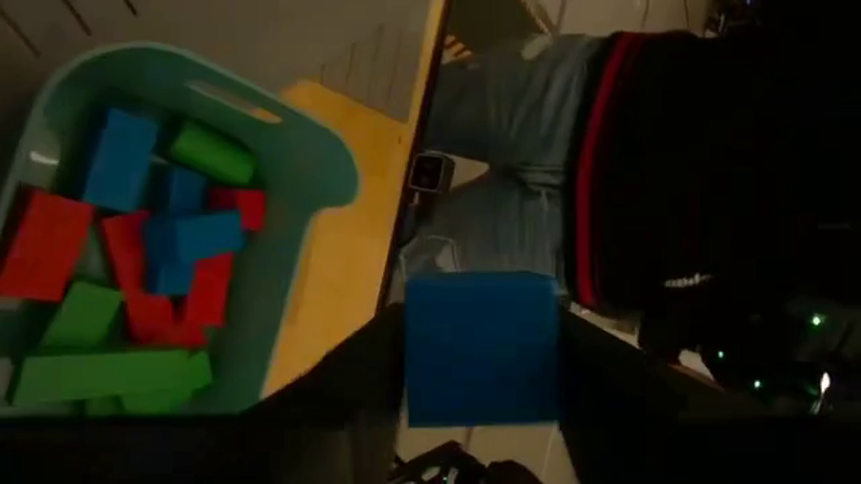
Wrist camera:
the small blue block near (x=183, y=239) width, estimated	28 millimeters
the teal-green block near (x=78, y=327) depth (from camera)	256 millimeters
